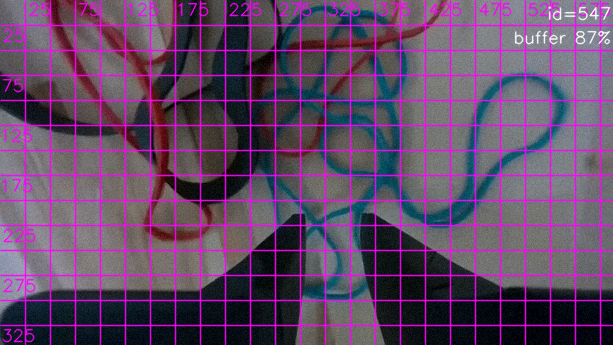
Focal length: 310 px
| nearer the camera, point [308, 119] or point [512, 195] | Point [308, 119] |
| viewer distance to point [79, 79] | 107 mm |
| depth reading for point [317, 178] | 138 mm |
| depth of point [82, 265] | 142 mm |
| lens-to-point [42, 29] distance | 109 mm |
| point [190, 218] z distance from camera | 138 mm |
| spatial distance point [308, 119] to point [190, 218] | 69 mm |
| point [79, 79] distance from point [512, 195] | 189 mm |
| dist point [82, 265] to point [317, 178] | 116 mm |
